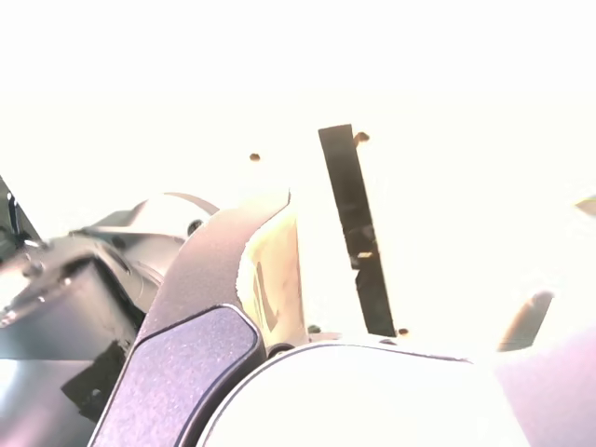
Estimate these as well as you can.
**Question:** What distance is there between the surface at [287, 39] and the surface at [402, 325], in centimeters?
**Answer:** 18.7 cm.

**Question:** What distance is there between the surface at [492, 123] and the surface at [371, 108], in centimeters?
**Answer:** 5.6 cm.

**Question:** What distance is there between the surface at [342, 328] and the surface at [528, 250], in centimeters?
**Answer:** 13.0 cm.

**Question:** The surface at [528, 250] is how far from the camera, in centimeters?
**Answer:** 18.9 cm.

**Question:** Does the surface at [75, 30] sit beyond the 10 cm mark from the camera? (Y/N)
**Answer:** Y.

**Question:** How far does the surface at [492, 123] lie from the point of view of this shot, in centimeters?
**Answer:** 16.6 cm.

